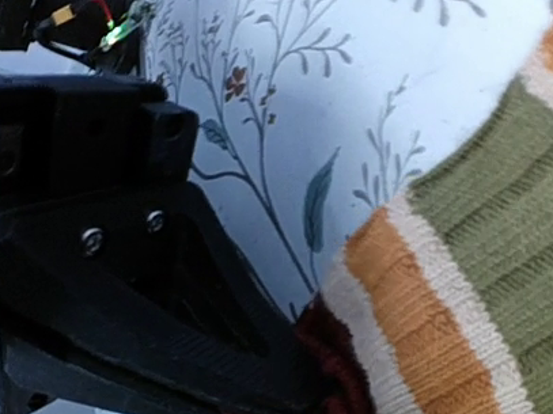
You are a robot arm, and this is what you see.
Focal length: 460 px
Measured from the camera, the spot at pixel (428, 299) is 3.2 inches away.
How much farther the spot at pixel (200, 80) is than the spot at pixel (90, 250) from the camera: 4.1 inches.
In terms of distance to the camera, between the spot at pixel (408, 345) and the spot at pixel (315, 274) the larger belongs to the spot at pixel (315, 274).
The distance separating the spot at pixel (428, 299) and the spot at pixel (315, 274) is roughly 1.8 inches.
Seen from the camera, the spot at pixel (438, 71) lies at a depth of 4.0 inches.
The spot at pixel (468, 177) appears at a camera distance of 3.0 inches.
